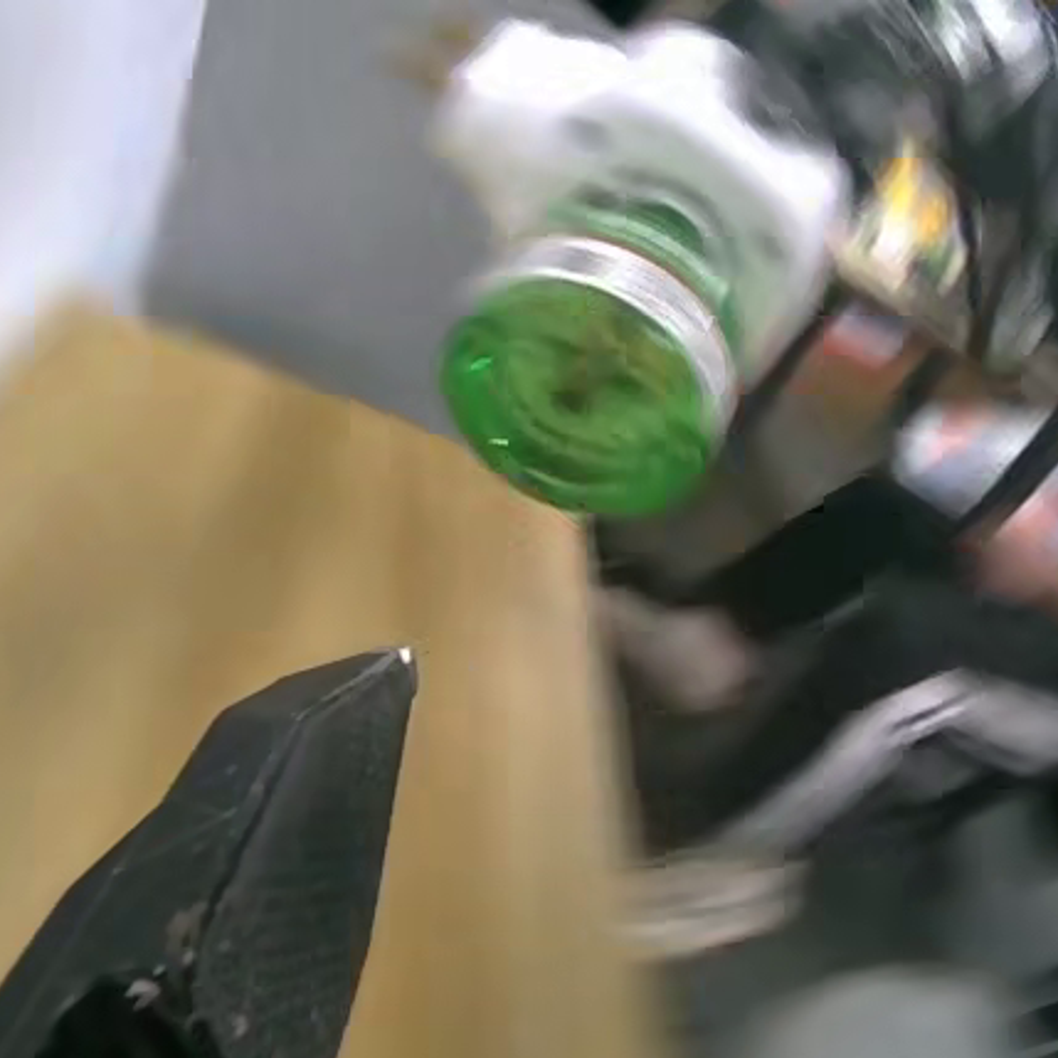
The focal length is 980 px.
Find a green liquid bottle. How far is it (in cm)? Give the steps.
Pixel: (585, 368)
Opposite edges: (522, 486), (691, 225)
Span in pixels = sqrt((691 - 522)^2 + (486 - 225)^2) = 311 px
Real span ≈ 5.1 cm
Depth = focal length * real span / span in pixels = 980 * 5.1 / 311 = 16.1 cm
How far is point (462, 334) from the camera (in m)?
0.146
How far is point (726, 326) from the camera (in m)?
0.160
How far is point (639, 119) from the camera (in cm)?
15.4
